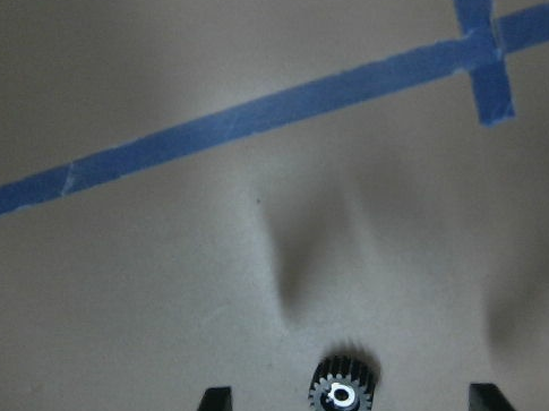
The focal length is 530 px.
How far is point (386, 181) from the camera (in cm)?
16.3
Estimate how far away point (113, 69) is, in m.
0.17
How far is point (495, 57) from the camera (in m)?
0.15
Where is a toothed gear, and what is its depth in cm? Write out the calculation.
Position in the image: (344, 383)
Edges: (310, 385), (372, 397)
Size in the image = sqrt((372 - 310)^2 + (397 - 385)^2) = 63 px
Real size: about 2.1 cm
Distance from the camera = focal length * real size / size in the image = 530 * 2.1 / 63 = 17.7 cm
